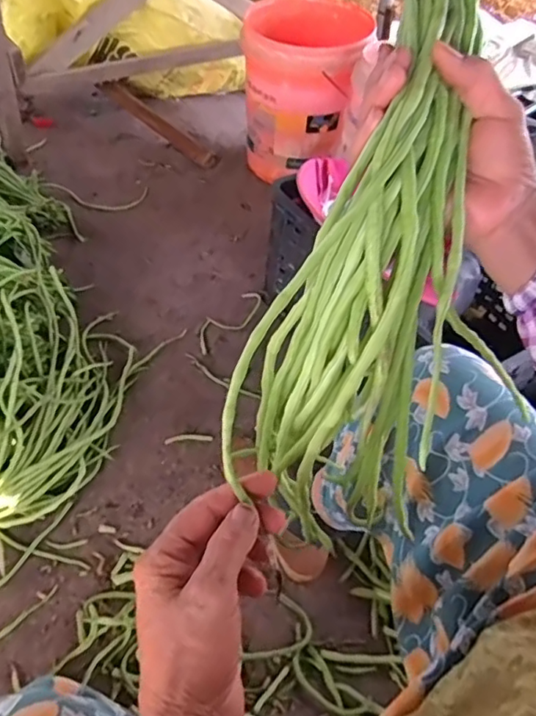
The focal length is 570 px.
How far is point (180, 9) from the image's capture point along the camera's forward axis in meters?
1.471

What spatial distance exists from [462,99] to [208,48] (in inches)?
57.66

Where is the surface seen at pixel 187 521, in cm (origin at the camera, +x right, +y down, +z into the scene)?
(-4.5, 8.9, 32.1)

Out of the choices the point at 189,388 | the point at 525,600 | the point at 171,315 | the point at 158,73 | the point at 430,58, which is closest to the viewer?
the point at 430,58

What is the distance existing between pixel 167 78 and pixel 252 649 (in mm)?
1490

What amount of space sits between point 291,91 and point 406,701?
1171 mm

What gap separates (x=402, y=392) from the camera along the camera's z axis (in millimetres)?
365

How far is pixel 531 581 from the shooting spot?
0.414 meters

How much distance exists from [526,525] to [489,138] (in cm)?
27.6

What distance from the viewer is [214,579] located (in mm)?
288

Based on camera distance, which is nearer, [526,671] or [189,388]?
[526,671]

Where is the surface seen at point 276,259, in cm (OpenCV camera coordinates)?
(1.5, -18.3, 103.9)

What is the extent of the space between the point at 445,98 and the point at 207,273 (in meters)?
0.933

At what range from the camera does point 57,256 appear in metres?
1.143

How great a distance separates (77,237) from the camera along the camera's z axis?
122.3 centimetres

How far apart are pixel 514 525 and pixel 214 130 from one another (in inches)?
55.86

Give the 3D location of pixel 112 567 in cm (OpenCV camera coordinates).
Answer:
(-20.9, 27.8, 78.4)

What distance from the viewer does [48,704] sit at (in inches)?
12.12

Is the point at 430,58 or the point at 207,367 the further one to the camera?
the point at 207,367

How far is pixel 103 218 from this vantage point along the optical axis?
1250 mm

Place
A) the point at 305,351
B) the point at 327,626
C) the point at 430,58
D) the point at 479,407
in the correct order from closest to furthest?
the point at 430,58, the point at 305,351, the point at 479,407, the point at 327,626

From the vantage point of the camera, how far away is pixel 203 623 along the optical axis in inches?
10.93

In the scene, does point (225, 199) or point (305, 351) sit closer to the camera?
point (305, 351)
